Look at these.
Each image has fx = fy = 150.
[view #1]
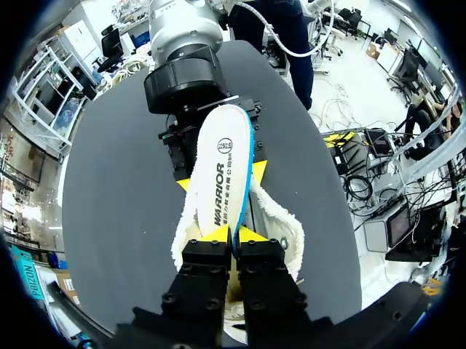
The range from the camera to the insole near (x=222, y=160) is 4.5 in.
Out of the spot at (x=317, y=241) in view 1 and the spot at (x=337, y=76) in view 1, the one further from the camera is the spot at (x=337, y=76) in view 1.
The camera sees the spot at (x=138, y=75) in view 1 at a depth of 14.1 in.
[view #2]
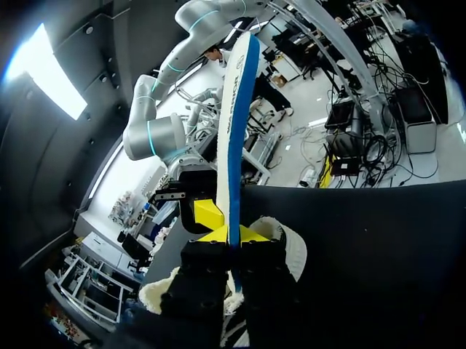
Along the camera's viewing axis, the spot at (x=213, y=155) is 52.1 in out.
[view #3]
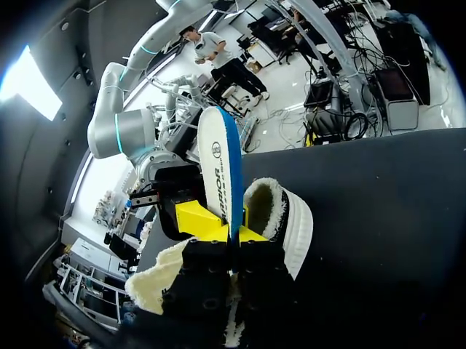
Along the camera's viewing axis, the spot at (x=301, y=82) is 68.8 in out.
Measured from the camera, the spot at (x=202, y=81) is 182.2 in away.
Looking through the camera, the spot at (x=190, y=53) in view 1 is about 4.6 in away.
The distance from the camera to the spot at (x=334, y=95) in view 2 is 35.2 in.
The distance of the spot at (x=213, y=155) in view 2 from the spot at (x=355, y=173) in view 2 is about 43.5 in.
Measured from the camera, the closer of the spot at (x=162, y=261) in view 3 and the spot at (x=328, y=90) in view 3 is the spot at (x=162, y=261) in view 3.
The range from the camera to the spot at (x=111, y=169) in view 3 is 133.1 in.
